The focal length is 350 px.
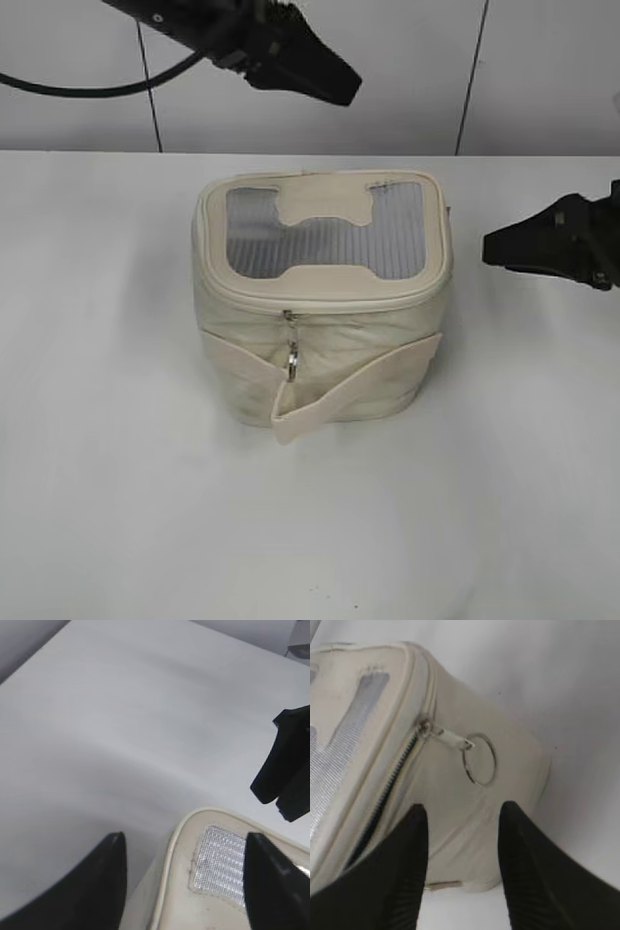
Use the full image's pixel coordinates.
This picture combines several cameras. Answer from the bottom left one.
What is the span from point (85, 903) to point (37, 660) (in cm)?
49.3

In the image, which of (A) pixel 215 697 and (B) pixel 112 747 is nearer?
(B) pixel 112 747

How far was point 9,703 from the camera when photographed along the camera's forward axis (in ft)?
1.475

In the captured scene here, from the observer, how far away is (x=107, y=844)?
0.107 metres

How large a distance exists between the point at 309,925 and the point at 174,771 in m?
0.373

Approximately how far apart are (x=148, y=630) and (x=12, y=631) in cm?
21.9

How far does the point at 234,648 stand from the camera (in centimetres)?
64.0

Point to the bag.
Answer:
(217, 903)

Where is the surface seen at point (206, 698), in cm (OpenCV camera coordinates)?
(8.0, -11.9, 53.8)

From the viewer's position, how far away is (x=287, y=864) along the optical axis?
3.67 inches

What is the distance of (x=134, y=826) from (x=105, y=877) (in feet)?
0.961

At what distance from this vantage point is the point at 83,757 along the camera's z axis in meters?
0.424

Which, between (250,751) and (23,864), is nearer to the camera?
(23,864)

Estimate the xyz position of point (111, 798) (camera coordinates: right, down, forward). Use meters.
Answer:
(-0.049, 0.026, 0.399)

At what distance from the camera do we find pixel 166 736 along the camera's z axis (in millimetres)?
473

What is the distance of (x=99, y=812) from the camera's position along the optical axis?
0.386 meters

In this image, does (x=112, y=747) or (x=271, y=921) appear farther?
(x=112, y=747)

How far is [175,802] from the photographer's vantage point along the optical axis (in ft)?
1.353
